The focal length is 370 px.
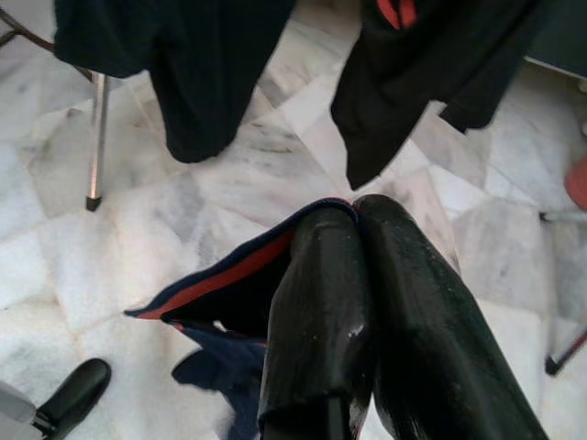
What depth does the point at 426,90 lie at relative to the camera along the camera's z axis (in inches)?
18.38

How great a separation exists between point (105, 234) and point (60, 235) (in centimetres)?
9.1

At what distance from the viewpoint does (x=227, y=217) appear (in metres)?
0.87

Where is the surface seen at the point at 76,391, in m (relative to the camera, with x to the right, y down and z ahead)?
(-0.377, 0.305, 0.637)

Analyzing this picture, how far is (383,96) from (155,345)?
61.1 centimetres

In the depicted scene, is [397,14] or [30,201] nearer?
[397,14]

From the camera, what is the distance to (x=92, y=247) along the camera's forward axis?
78.7 cm

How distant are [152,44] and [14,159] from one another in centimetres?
60.3

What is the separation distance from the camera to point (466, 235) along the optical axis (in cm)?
95.5

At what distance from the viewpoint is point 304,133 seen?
103.2 cm

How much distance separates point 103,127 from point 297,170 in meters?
0.46

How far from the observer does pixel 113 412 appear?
65.1 cm

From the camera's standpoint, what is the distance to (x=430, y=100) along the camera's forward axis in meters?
0.47

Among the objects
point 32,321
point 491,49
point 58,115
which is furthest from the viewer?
point 58,115

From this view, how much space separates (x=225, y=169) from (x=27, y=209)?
443mm

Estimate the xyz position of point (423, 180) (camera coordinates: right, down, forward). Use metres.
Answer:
(0.355, -0.097, 1.024)

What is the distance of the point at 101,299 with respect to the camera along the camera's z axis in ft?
2.43

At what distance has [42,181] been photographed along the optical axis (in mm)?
842

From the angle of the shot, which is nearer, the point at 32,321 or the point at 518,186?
the point at 32,321

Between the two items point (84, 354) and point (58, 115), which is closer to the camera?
point (84, 354)

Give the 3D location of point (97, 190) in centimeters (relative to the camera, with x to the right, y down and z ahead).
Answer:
(-43.1, -5.5, 80.8)

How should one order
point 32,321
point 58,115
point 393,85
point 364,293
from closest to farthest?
point 364,293 → point 393,85 → point 32,321 → point 58,115

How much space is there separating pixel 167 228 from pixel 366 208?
81.0 centimetres
